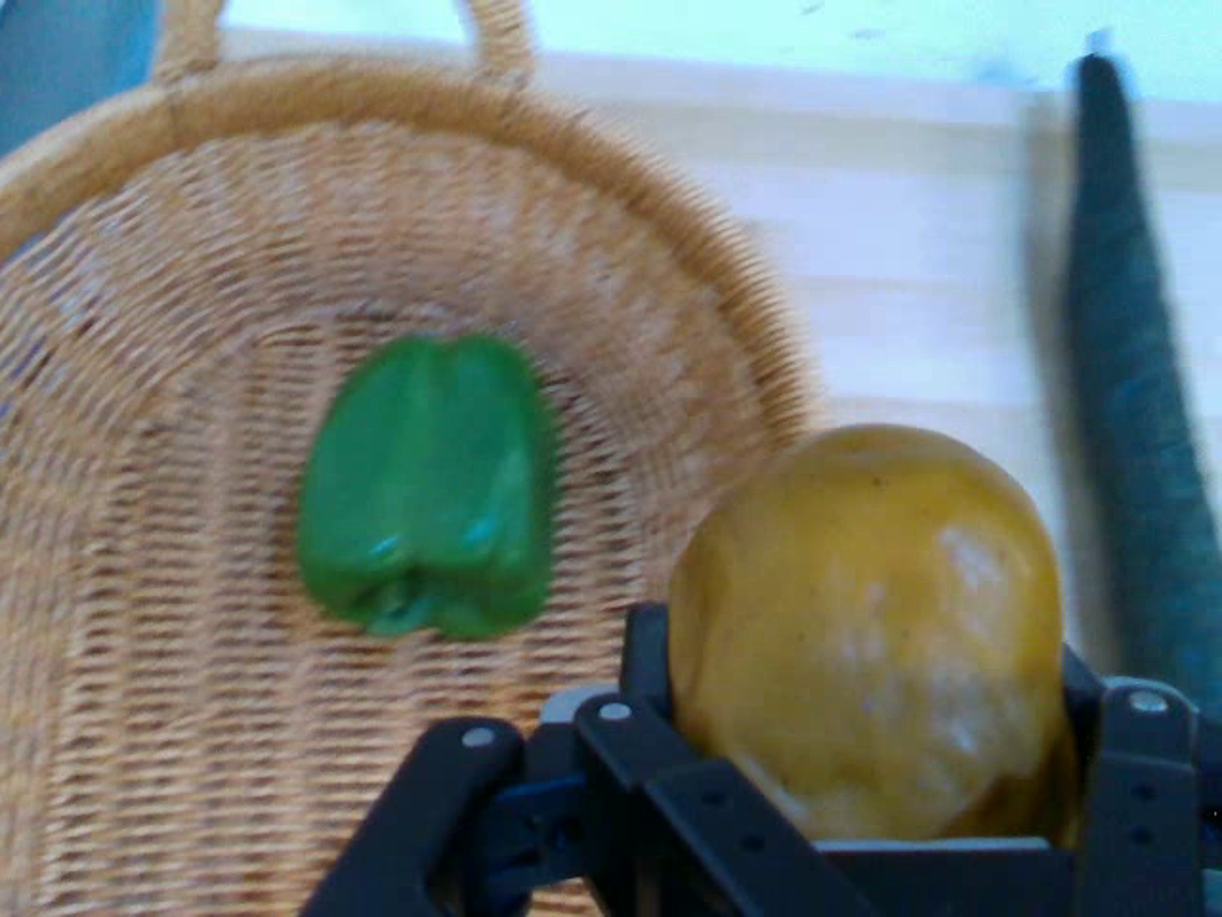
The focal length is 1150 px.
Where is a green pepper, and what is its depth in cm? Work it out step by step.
Pixel: (430, 488)
Edge pixels: (424, 626), (432, 338)
Span in pixels = √((432 − 424)² + (626 − 338)²) = 288 px
True span ≈ 8.2 cm
Distance = focal length × true span ÷ span in pixels = 1150 × 8.2 ÷ 288 = 32.7 cm
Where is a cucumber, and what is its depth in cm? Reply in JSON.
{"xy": [1138, 363], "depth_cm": 38.4}
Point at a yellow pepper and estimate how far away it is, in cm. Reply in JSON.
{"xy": [869, 621], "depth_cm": 13.8}
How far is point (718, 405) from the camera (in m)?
0.36
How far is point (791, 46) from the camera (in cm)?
48.4
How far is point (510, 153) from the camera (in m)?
0.37
